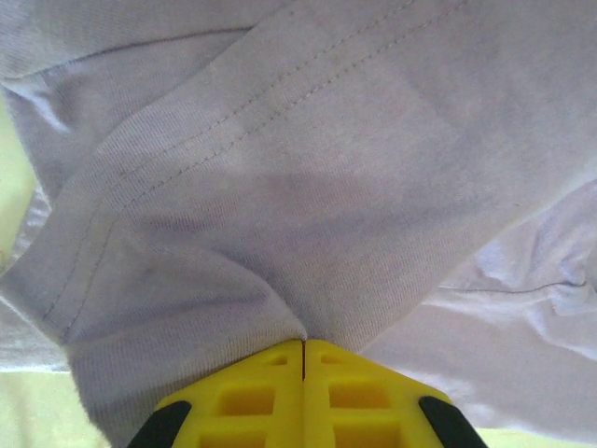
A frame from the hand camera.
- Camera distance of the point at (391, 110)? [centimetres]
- Depth: 13.6 cm.
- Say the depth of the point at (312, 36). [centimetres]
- Around 12.7 cm.
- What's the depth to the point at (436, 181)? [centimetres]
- Somewhere near 14.4 cm.
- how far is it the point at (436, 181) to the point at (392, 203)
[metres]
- I get 0.020 m.
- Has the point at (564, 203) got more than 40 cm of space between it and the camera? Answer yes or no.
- No.
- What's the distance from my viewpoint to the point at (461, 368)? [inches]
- The point at (461, 368) sits about 7.8 in away.
